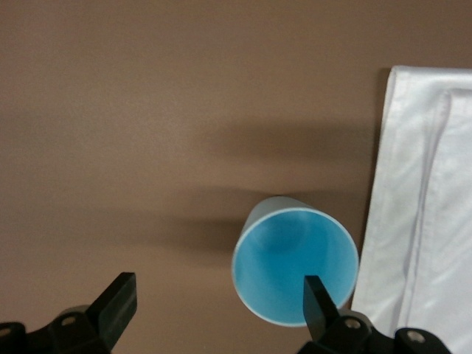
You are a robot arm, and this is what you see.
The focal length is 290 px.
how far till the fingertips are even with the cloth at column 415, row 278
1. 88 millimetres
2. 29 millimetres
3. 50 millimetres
1.

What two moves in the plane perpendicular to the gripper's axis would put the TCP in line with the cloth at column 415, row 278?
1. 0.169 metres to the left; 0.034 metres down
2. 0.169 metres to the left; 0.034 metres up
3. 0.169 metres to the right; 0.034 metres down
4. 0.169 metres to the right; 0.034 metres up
3.

